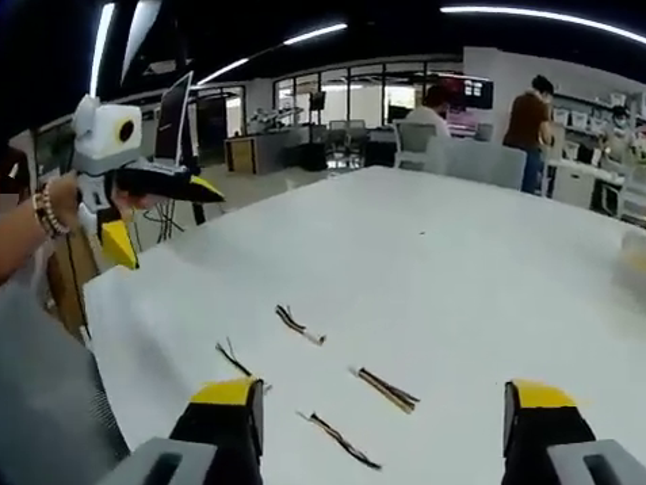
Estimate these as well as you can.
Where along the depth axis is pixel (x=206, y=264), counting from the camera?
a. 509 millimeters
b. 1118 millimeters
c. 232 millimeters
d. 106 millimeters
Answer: a. 509 millimeters
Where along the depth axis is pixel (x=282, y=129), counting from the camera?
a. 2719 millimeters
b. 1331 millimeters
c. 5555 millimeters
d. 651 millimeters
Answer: c. 5555 millimeters
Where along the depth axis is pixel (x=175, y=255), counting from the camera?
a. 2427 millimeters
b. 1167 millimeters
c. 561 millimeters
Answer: c. 561 millimeters
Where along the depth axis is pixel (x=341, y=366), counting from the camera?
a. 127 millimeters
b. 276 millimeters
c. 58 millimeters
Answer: b. 276 millimeters
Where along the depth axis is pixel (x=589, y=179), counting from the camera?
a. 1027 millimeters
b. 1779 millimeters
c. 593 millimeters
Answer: b. 1779 millimeters
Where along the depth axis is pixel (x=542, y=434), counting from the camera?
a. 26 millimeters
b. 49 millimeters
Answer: b. 49 millimeters
